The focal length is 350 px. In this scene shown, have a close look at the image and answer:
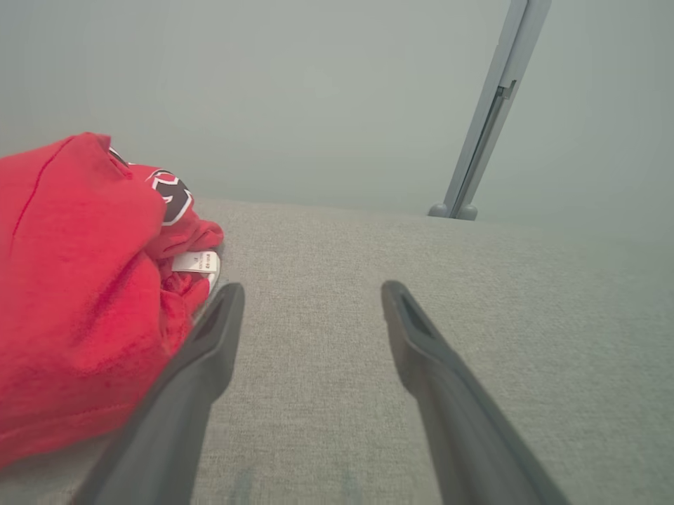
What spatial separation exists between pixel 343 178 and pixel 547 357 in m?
0.555

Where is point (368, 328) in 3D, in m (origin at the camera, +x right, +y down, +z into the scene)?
(0.021, 0.053, 0.243)

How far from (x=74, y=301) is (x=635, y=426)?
301mm

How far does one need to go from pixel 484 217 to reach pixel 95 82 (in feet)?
2.789

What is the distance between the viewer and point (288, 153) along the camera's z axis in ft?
2.249

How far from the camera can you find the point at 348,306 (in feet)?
0.850

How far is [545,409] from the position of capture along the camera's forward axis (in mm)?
209

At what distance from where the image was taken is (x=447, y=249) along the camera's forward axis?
344 mm

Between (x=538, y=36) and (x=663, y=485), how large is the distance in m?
0.688

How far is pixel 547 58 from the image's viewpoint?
635 millimetres

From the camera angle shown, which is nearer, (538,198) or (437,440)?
(437,440)

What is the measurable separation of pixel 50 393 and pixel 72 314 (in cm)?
2.9

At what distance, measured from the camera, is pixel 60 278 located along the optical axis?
0.422 ft

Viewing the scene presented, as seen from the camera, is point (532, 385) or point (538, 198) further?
point (538, 198)

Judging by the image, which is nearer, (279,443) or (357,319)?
(279,443)

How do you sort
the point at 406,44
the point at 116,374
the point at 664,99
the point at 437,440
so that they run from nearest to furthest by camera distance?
the point at 437,440 < the point at 116,374 < the point at 406,44 < the point at 664,99

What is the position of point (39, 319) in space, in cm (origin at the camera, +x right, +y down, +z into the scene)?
(-10.8, 2.5, 11.9)

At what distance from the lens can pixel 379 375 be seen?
0.213 metres

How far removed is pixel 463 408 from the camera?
6.5 cm

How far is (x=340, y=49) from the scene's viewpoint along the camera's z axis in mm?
585

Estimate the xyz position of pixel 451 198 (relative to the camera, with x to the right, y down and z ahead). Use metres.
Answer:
(0.259, -0.121, 0.795)

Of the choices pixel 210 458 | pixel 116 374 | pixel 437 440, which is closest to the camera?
pixel 437 440

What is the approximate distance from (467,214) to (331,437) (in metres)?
0.740
